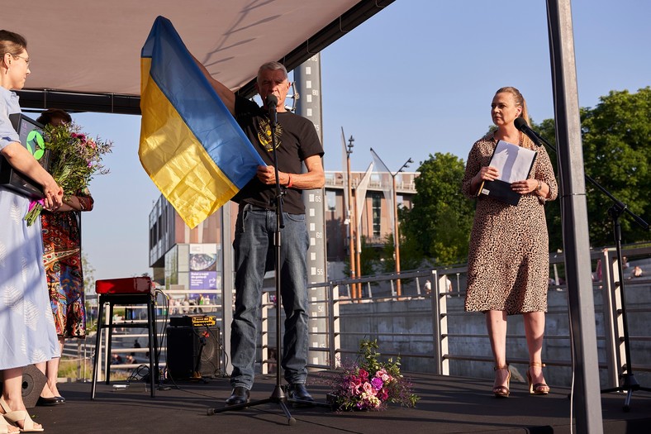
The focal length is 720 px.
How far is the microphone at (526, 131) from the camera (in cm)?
434.4
